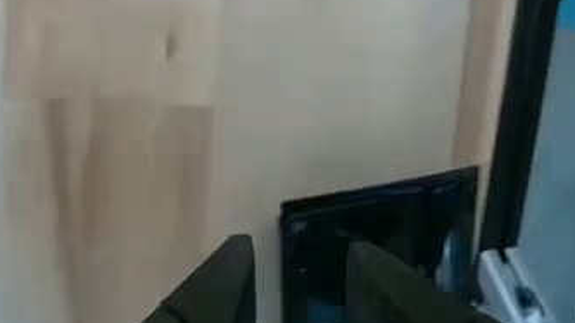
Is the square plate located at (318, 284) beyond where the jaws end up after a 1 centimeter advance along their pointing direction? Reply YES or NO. YES
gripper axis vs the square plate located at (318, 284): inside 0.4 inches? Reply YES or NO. NO
